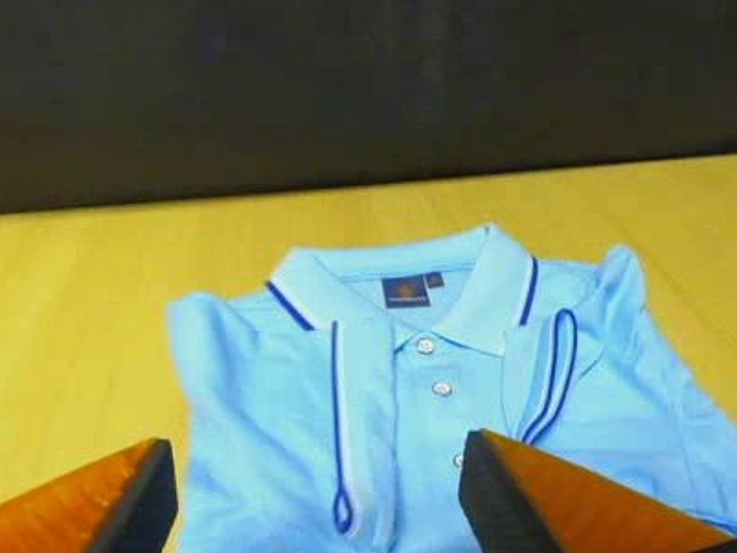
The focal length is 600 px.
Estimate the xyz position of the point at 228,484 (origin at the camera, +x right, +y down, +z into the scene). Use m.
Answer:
(-0.055, 0.100, 0.226)

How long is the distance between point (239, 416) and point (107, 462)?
12.9 cm

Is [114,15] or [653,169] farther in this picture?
[653,169]

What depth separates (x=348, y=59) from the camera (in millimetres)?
391

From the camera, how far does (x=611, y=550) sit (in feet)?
0.31

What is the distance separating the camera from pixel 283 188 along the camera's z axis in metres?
0.46

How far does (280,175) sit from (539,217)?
205 mm

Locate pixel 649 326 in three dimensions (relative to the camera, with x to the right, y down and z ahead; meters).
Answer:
(0.153, 0.034, 0.293)

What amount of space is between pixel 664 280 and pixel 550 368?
13.8cm

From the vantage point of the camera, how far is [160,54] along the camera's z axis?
1.183ft

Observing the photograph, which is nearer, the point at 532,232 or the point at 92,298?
the point at 92,298

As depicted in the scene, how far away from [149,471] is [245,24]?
0.34 metres

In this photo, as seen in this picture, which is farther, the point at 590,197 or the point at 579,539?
the point at 590,197

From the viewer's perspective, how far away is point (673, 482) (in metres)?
0.22

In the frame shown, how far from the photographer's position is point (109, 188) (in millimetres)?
431

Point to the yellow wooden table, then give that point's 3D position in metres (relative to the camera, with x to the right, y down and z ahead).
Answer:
[6, 344], at (-0.216, 0.053, 0.306)

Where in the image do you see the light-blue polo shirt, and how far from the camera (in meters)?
(405,456), 0.246 meters

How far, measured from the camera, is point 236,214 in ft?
1.44

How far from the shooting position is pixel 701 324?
1.033ft
